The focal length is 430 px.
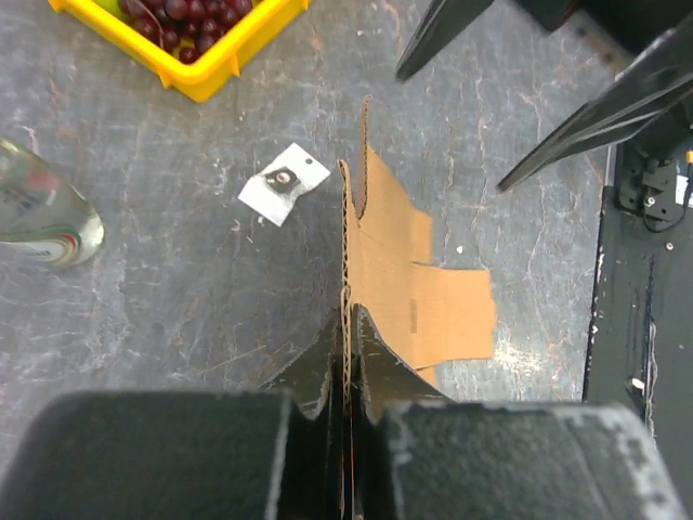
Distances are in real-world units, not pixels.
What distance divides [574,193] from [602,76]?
18.4 centimetres

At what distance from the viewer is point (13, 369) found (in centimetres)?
34.8

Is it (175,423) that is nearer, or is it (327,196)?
(175,423)

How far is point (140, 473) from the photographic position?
0.098ft

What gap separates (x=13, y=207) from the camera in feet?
0.916

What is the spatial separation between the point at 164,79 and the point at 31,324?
258mm

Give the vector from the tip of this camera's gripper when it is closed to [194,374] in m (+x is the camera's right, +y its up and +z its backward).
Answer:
(-0.136, -0.079, -0.218)

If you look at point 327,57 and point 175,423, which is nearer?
point 175,423

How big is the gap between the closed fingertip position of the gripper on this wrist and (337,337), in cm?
3.9

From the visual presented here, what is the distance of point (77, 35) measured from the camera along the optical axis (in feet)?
1.479

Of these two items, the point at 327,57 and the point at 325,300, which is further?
the point at 327,57

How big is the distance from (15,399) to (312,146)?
0.346 metres

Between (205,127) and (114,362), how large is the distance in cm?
24.4

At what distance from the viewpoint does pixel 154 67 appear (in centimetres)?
42.3

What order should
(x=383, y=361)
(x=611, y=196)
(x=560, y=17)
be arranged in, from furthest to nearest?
(x=611, y=196) > (x=560, y=17) > (x=383, y=361)

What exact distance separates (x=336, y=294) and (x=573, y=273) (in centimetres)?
25.4

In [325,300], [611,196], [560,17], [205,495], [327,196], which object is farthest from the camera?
[611,196]

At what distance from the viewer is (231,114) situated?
0.448 m

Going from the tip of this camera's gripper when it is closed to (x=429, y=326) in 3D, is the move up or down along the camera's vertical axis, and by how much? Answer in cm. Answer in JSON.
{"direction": "down", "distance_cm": 4.2}

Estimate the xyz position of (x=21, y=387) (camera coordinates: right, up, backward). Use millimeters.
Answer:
(-273, -104, -345)

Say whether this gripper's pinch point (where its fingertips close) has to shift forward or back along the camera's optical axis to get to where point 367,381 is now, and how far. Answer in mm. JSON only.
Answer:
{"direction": "back", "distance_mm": 67}

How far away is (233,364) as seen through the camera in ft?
1.227

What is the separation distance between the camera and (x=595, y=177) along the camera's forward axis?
490 millimetres

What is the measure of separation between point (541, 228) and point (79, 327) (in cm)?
46.2

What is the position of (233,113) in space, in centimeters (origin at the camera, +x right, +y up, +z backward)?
(-12.7, 15.7, -44.8)

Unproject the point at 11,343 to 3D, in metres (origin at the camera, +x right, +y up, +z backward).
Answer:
(-0.288, -0.070, -0.354)

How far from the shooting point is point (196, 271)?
15.50 inches
